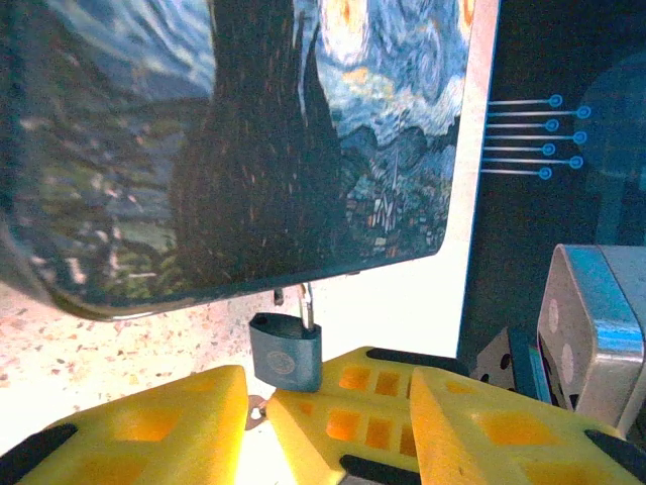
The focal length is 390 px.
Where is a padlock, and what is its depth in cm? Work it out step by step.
Position in the image: (288, 349)
Edge pixels: (250, 338), (321, 338)
Size in pixels = 321 - 250 = 71 px
True size: about 2.4 cm
Distance from the camera = focal length * true size / size in pixels = 390 * 2.4 / 71 = 13.2 cm
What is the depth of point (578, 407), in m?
0.096
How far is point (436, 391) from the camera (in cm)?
7.6
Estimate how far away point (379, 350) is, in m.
0.155
